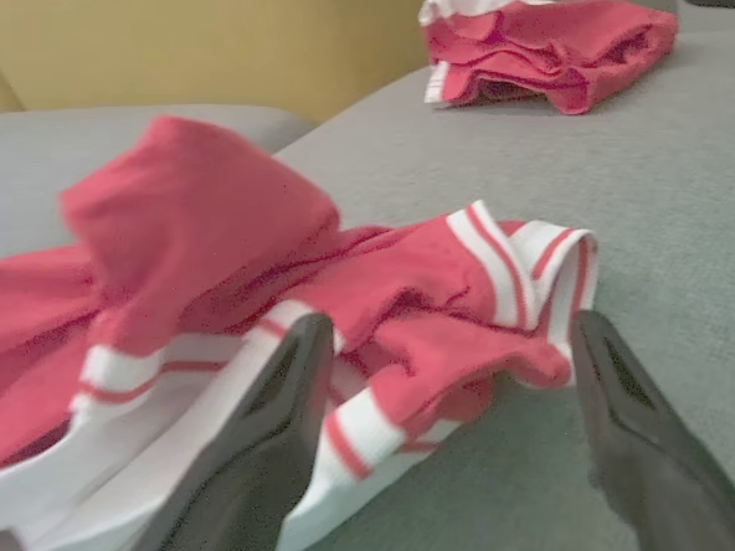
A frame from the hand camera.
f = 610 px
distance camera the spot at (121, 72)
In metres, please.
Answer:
Close to 1.082 m.
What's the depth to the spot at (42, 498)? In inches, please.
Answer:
Maybe 6.7 in.
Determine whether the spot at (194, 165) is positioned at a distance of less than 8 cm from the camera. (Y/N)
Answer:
N
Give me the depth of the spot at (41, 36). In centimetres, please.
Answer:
Around 121.8 cm.
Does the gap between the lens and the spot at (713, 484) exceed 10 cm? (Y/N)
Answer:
N
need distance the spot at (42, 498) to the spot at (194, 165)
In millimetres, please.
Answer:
I get 98 mm.
